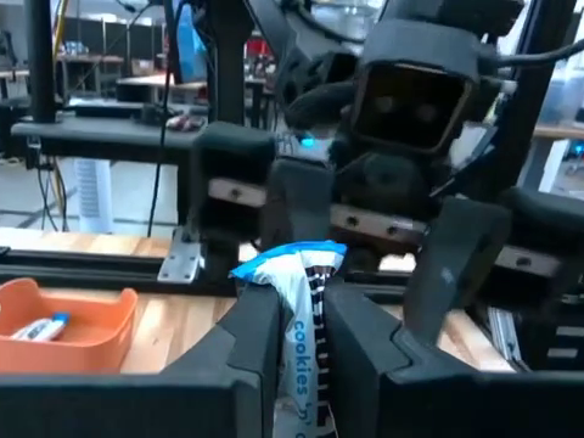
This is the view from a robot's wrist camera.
**How far is pixel [376, 82] from me, looking through this camera?**
The camera sees pixel [376, 82] at a depth of 16.9 cm.

**At what distance from the camera does pixel [9, 40] appear?**
The camera is separated from pixel [9, 40] by 353.5 cm.

**Work out how much farther pixel [305, 185] lies from the camera than pixel [268, 342] does.**
From the viewpoint, pixel [305, 185] is farther than pixel [268, 342] by approximately 10.4 cm.

**the depth at pixel [398, 183]?**
Relative to the camera, pixel [398, 183] sits at a depth of 18.5 cm.

**Can you tell how far pixel [307, 247] is from the camera?**
The photo places pixel [307, 247] at a depth of 10.2 cm.

